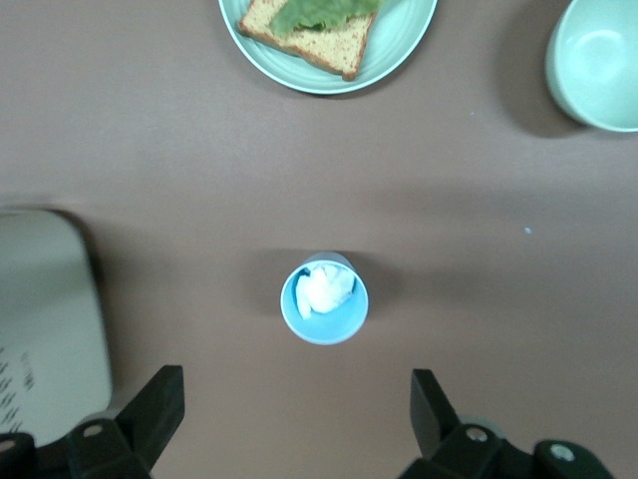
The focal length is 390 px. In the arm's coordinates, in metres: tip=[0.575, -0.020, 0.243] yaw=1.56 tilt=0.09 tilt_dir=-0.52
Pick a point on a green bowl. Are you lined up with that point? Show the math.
Green bowl: pixel (592, 50)
Where the gripper would land: (321, 271)
Error right in the image ~ 0.256 m
Error up in the image ~ 0.201 m
Image right, in the arm's axes = (cos(yaw), sin(yaw)) = (cos(1.56), sin(1.56)) = (0.011, 1.000)
Image up, in the arm's axes = (-sin(yaw), cos(yaw)) = (-1.000, 0.011)
Move = error right * image right + error up * image up = 0.256 * (0.011, 1.000) + 0.201 * (-1.000, 0.011) = (-0.198, 0.258) m
New position = tip + move = (0.575, -0.020) + (-0.198, 0.258) = (0.377, 0.238) m
Length of the move = sqrt((-0.198)**2 + 0.258**2) = 0.325 m
Lined up (within 0.02 m)? 0.325 >= 0.02, so no
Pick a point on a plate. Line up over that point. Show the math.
Plate: pixel (402, 22)
Where the gripper would land: (321, 271)
Error right in the image ~ 0.080 m
Error up in the image ~ 0.229 m
Image right, in the arm's axes = (cos(yaw), sin(yaw)) = (cos(1.56), sin(1.56)) = (0.011, 1.000)
Image up, in the arm's axes = (-sin(yaw), cos(yaw)) = (-1.000, 0.011)
Move = error right * image right + error up * image up = 0.080 * (0.011, 1.000) + 0.229 * (-1.000, 0.011) = (-0.228, 0.083) m
New position = tip + move = (0.575, -0.020) + (-0.228, 0.083) = (0.347, 0.063) m
Length of the move = sqrt((-0.228)**2 + 0.083**2) = 0.243 m
Lined up before moving (within 0.02 m)? 0.243 >= 0.02, so no
